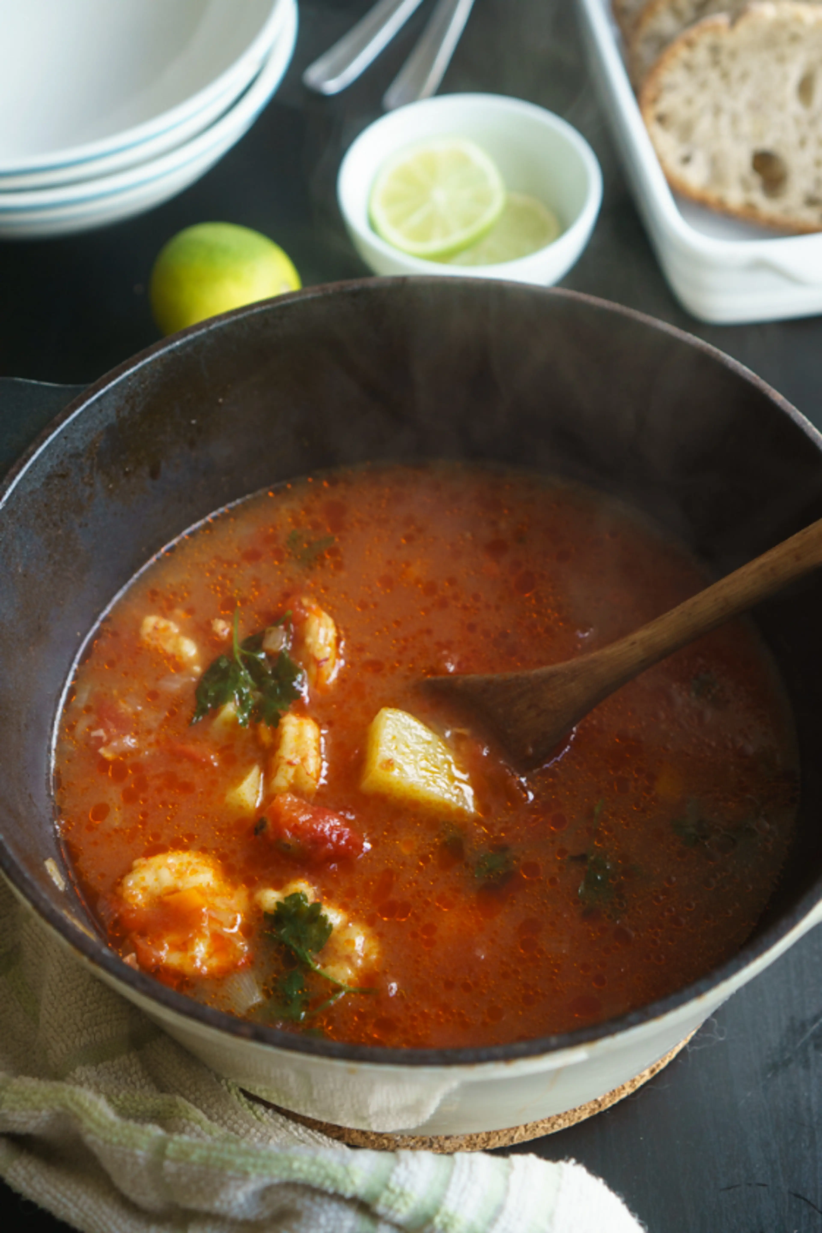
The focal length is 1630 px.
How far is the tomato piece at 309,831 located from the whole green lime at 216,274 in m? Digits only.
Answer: 0.229
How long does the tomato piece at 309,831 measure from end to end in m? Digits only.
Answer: 0.032
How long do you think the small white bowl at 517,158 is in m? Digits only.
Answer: 0.107
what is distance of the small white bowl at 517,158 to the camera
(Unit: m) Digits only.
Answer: 0.689
